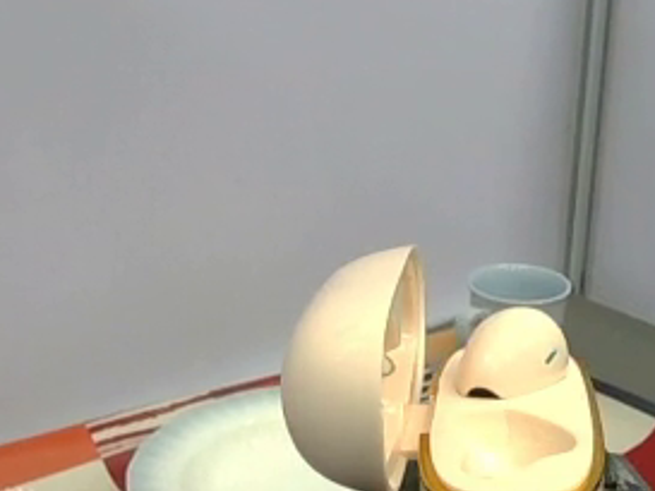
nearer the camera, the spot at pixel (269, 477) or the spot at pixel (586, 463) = spot at pixel (586, 463)
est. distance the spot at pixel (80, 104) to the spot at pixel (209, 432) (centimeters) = 24
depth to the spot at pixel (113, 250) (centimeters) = 74
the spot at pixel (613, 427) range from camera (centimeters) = 70
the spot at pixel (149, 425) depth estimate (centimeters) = 72
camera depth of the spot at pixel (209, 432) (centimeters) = 67
